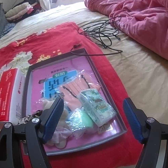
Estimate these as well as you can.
Would the tissue pack at (98,106) make it through a 2cm-wide passage?
[A] Yes
[B] No
[B]
